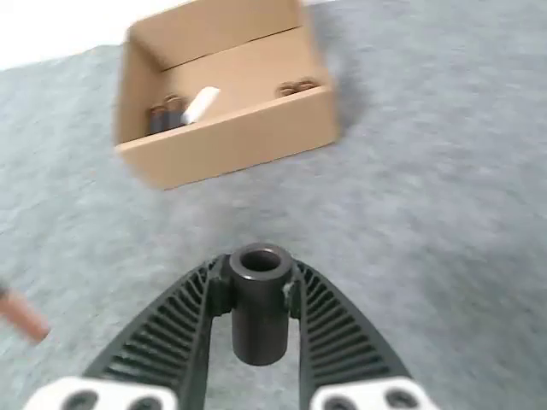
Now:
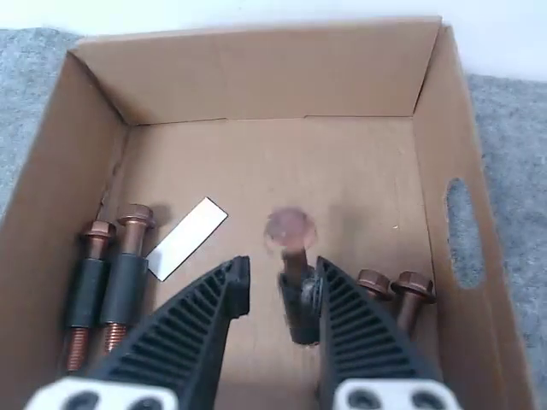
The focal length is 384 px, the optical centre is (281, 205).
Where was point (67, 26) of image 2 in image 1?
[112, 41]
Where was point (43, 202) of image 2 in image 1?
[131, 87]
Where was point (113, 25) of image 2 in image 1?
hidden
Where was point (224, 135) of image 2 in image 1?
[209, 61]
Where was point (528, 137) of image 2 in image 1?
[362, 19]
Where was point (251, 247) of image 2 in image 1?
[232, 100]
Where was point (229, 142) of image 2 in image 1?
[212, 63]
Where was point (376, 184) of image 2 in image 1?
[289, 58]
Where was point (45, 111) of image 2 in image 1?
[124, 51]
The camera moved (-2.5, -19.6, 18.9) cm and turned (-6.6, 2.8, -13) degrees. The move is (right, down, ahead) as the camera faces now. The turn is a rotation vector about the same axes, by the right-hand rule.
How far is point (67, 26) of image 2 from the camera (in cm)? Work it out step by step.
In image 1: (112, 41)
Lens distortion: small
With the camera's turn undone = (112, 41) rotated by (6.6, -2.8, 13) degrees = (128, -58)
Parallax in y = -58 − 26 = -84 px
Pixels from centre = -58 − 205 = -263 px
Depth = (focal length × move down − pixels from centre × move ahead) ÷ parallax = (384 × (-19.6) − (-263) × 18.9) ÷ (-84) = (-7526.4 − (-4970.7)) ÷ (-84) = -2555.7 ÷ (-84) = 30.4 cm
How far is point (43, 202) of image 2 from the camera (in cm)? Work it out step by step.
In image 1: (131, 87)
Lens distortion: small
With the camera's turn undone = (131, 87) rotated by (6.6, -2.8, 13) degrees = (139, -2)
Parallax in y = -2 − 202 = -204 px
Pixels from centre = -2 − 205 = -207 px
Depth = (focal length × move down − pixels from centre × move ahead) ÷ parallax = (384 × (-19.6) − (-207) × 18.9) ÷ (-204) = (-7526.4 − (-3912.3)) ÷ (-204) = -3614.1 ÷ (-204) = 17.7 cm
